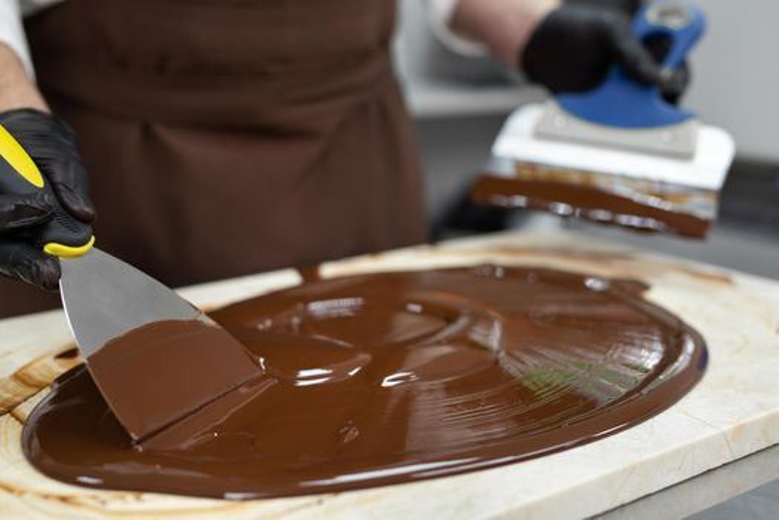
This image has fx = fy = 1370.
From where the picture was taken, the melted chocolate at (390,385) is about 87.3 centimetres away.
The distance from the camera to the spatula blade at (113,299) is 86.0 centimetres.
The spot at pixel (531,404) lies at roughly 85.2 centimetres from the camera.
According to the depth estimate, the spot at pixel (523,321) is 100.0 centimetres from the camera.
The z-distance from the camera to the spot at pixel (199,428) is 82.1 centimetres.
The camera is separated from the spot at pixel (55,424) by 83.4 centimetres.
